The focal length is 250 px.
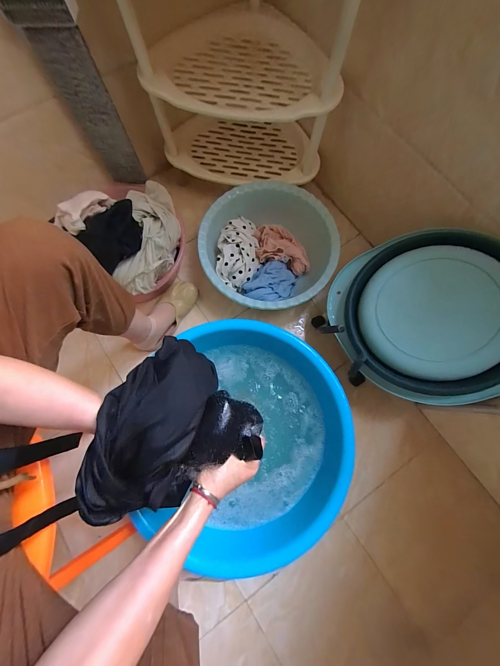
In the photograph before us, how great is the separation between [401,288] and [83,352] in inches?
33.71

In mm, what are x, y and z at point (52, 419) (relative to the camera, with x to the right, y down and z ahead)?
(-243, 107, 312)

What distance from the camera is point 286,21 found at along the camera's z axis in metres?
0.662

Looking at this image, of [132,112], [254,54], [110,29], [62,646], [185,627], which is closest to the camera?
[62,646]

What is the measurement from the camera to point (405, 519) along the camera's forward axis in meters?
0.637

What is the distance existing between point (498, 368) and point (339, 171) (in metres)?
0.723

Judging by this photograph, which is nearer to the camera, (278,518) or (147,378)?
(147,378)

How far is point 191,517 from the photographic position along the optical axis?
1.059ft

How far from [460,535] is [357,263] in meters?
0.703

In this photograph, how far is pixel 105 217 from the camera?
1.910 ft

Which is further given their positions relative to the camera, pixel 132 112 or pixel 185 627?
pixel 132 112

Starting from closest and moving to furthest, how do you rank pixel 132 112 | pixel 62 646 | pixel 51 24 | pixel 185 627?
1. pixel 62 646
2. pixel 185 627
3. pixel 51 24
4. pixel 132 112

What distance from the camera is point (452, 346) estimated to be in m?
0.490

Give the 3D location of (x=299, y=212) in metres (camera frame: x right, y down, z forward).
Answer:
(0.149, -0.362, 0.761)

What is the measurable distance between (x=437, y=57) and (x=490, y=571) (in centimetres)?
114.1

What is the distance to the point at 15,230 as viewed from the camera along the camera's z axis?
0.290m

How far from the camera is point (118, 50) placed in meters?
0.580

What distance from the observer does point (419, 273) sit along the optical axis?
52.7cm

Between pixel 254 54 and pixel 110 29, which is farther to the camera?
pixel 254 54

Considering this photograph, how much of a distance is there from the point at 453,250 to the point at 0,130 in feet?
3.391

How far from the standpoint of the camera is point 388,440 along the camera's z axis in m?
0.694

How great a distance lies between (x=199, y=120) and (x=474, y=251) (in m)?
0.848

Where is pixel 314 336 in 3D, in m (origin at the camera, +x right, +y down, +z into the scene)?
(0.197, 0.011, 0.770)
